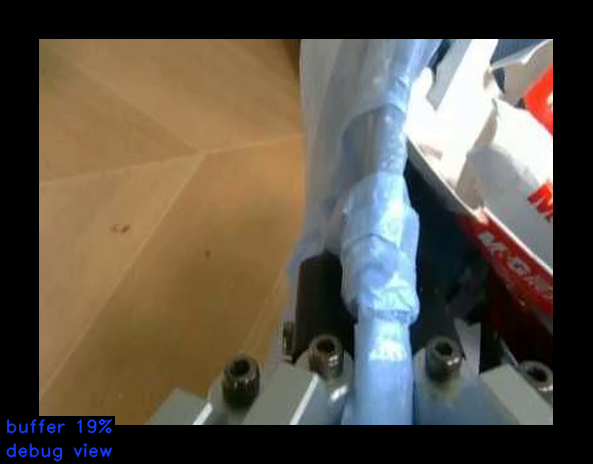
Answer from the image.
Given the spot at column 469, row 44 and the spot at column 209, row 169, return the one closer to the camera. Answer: the spot at column 469, row 44
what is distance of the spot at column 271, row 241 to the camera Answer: about 19.3 inches
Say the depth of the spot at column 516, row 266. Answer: about 3.9 inches
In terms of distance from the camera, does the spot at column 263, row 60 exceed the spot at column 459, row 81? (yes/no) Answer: yes
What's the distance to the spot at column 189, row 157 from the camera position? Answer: about 20.6 inches
